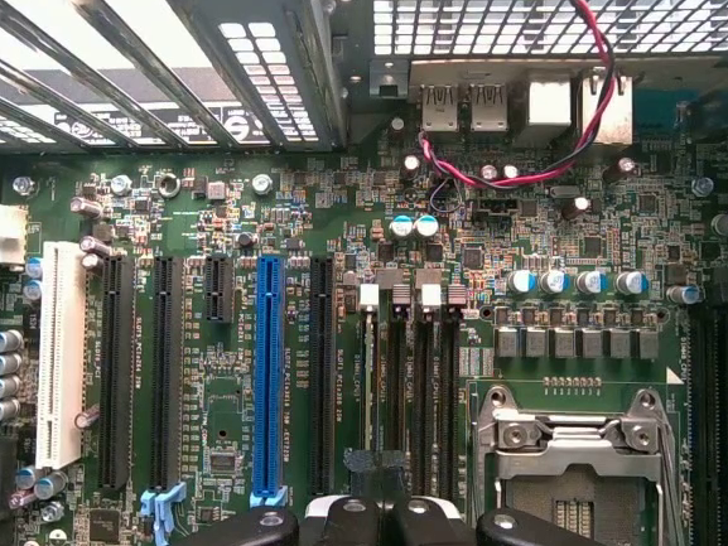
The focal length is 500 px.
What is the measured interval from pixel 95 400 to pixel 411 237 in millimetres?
144

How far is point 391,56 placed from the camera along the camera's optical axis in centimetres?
16.2

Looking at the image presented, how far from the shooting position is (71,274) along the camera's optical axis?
19.1 centimetres

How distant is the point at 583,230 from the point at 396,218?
7.4cm

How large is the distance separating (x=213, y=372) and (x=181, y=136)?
0.093m

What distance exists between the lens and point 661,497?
0.183m

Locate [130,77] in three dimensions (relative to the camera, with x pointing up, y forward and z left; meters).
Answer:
(0.055, 0.137, 0.066)

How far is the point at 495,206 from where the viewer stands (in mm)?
189

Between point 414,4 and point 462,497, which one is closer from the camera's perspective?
point 414,4

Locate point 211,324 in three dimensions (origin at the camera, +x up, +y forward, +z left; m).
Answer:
(-0.021, 0.198, 0.061)

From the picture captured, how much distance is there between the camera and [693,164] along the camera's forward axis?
0.195 metres

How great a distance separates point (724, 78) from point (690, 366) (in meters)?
0.105

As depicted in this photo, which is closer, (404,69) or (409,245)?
(404,69)

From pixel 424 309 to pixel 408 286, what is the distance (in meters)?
0.011

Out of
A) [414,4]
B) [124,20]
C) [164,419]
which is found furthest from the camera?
[164,419]

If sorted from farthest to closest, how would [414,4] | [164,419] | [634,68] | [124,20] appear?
[164,419], [634,68], [414,4], [124,20]

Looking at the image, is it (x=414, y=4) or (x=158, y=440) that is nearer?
(x=414, y=4)

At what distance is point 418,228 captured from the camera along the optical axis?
7.44 inches

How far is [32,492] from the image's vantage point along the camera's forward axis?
0.190m

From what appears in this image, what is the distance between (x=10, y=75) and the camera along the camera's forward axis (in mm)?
131

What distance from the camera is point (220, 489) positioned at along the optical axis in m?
0.194

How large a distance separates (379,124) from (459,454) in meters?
0.133

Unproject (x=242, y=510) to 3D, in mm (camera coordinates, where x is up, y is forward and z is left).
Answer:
(-94, 194, 48)
